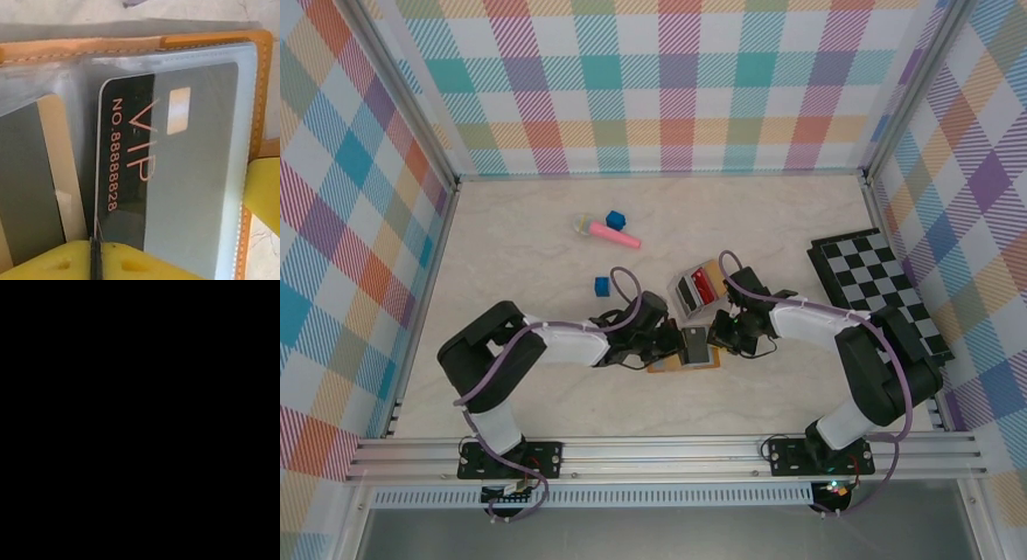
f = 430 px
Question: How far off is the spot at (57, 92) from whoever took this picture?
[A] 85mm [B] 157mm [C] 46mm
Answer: A

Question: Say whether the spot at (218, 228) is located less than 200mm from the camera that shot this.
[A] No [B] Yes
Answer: B

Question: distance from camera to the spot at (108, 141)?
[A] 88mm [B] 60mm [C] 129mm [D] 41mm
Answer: A

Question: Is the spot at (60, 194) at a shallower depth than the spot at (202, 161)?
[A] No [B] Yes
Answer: B

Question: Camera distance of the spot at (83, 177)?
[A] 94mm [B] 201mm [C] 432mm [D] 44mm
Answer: A

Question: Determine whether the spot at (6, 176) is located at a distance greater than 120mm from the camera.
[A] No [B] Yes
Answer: A

